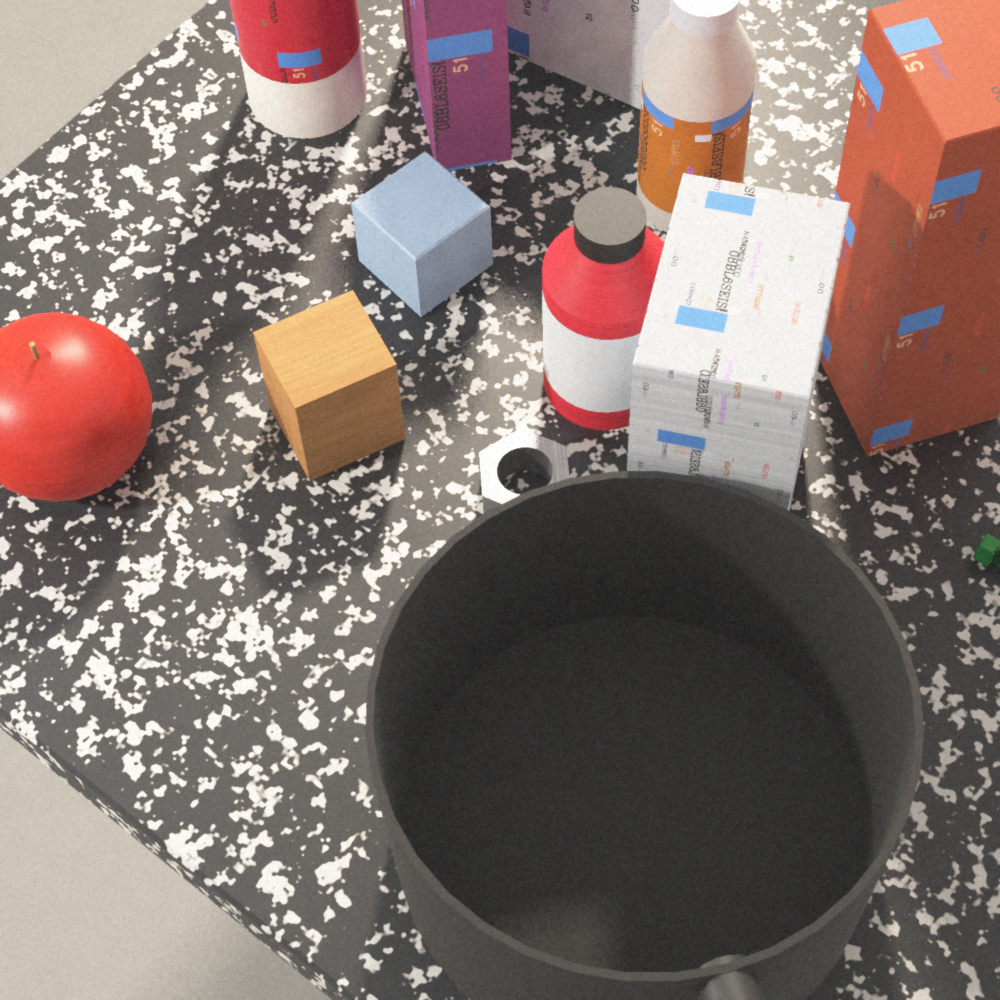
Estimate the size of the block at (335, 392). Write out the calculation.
Real size ≈ 7.4 cm
Endpoints: (300, 312), (364, 456)
Apparent size = sqrt((364 - 300)^2 + (456 - 312)^2) = 158 px
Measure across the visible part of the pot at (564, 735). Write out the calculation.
Real size ≈ 19.8 cm
Endpoints: (366, 735), (923, 735)
Apparent size = 923 - 366 = 557 px
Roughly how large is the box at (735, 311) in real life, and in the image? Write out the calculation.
Real size ≈ 11.3 cm
Endpoints: (703, 477), (760, 187)
Apparent size = sqrt((760 - 703)^2 + (477 - 187)^2) = 296 px
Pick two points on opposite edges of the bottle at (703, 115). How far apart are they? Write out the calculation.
Real size ≈ 4.9 cm
Endpoints: (641, 112), (749, 118)
Apparent size = sqrt((749 - 641)^2 + (118 - 112)^2) = 108 px
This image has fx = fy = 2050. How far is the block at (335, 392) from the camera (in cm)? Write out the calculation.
Distance from the camera = focal length * real size / apparent size = 2050 * 7.4 / 158 = 96.0 cm
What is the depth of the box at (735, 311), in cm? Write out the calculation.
Distance from the camera = focal length * real size / apparent size = 2050 * 11.3 / 296 = 78.3 cm
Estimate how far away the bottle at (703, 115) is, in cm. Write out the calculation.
Distance from the camera = focal length * real size / apparent size = 2050 * 4.9 / 108 = 93.0 cm
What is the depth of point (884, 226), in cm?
81.9
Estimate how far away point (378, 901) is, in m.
0.824
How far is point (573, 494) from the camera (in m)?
0.792
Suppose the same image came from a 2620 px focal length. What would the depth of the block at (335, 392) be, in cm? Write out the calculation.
Distance from the camera = focal length * real size / apparent size = 2620 * 7.4 / 158 = 122.7 cm
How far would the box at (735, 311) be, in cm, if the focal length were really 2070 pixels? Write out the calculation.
Distance from the camera = focal length * real size / apparent size = 2070 * 11.3 / 296 = 79.0 cm
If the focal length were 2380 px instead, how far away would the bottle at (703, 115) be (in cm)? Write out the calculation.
Distance from the camera = focal length * real size / apparent size = 2380 * 4.9 / 108 = 108.0 cm
